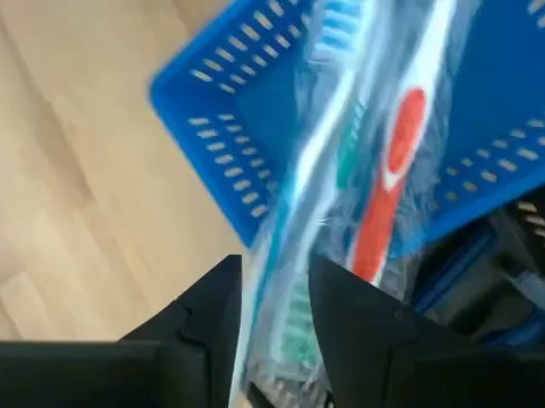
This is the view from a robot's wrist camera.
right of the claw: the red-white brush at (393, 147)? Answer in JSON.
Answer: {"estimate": true}
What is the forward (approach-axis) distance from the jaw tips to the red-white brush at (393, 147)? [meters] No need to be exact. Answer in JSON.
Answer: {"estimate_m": 0.03}
